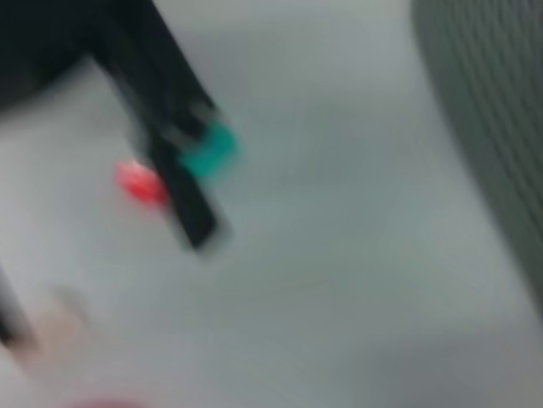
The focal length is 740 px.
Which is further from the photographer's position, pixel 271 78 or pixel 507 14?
pixel 271 78

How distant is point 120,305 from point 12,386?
0.053m

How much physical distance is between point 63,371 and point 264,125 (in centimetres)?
14.2

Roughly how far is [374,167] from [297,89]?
5.5 cm

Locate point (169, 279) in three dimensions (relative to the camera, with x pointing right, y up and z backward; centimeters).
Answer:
(-4.4, -3.2, -31.8)

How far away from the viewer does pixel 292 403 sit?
0.965ft

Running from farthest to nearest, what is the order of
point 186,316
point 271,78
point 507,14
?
point 271,78 → point 186,316 → point 507,14

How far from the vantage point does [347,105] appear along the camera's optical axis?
1.169ft

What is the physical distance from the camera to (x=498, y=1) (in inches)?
10.72

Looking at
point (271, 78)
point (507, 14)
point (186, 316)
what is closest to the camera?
point (507, 14)

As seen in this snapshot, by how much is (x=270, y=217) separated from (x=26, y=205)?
0.109m

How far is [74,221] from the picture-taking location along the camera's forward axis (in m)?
0.330

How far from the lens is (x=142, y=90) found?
19.0cm

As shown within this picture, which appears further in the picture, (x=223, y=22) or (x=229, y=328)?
(x=223, y=22)

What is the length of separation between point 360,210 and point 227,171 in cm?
6.3

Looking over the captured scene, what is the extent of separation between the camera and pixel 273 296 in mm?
314

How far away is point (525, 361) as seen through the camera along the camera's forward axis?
0.301 m

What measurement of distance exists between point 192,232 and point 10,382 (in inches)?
5.45

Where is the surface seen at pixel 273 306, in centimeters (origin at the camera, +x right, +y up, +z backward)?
(0.1, -4.3, -31.2)

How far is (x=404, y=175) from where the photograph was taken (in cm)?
33.9

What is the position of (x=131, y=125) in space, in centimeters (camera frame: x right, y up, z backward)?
(-6.6, 3.7, -35.2)

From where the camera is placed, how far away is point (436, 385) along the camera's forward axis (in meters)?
0.297

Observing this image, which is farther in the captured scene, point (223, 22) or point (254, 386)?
point (223, 22)
